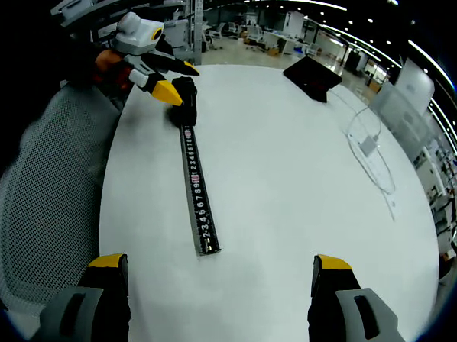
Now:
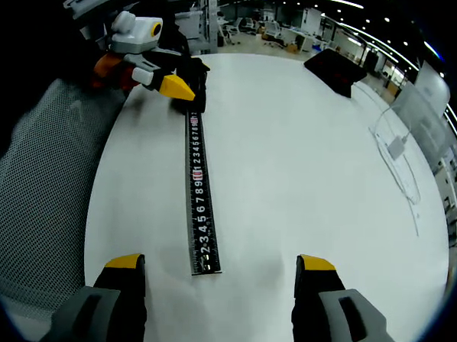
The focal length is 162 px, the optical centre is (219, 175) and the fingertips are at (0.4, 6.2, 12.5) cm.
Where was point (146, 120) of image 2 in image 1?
[143, 129]
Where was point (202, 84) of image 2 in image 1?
[193, 101]
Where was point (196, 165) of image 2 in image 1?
[193, 171]
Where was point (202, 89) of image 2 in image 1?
[193, 105]
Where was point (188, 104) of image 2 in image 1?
[181, 116]
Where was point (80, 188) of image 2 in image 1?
[87, 192]
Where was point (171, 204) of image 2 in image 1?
[175, 204]
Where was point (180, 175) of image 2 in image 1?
[180, 178]
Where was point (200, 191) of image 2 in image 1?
[198, 191]
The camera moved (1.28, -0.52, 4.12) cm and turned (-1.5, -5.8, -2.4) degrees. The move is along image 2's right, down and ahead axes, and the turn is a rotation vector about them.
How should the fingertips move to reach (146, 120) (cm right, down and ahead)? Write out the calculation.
In image 1: (143, 129)
Lens distortion: large, but it has little effect on this depth
Corrected for the turn = (143, 129) rotated by (1.5, 5.8, 2.4) degrees = (164, 124)
Parallax in x = 164 − 146 = 18 px
Pixels from centre = 164 − 219 = -55 px
Depth = (focal length × move right − pixels from centre × move ahead) / parallax = (162 × 1.28 − (-55) × 4.12) / 18 = (207.36 − (-226.6)) / 18 = 433.96 / 18 = 24.1 cm
Right of the camera ≈ -12.3 cm
Down from the camera ≈ -9.4 cm
From the fingertips = (right, down, depth) − fingertips = (-12.3, -9.4, 24.1) − (0.4, 6.2, 12.5) = (-12.7, -15.6, 11.6) cm
If I closed now, would that point be between the fingertips? no
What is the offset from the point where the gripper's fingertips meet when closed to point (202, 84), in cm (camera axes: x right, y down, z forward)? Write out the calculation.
In image 1: (193, 101)
Lens distortion: too large to triangulate
Estimated depth ≈ 23.3 cm
Right of the camera ≈ -2.8 cm
Down from the camera ≈ -15.0 cm
From the fingertips = (right, down, depth) − fingertips = (-2.8, -15.0, 23.3) − (0.4, 6.2, 12.5) = (-3.2, -21.2, 10.8) cm
If I closed now, would that point be between the fingertips? no
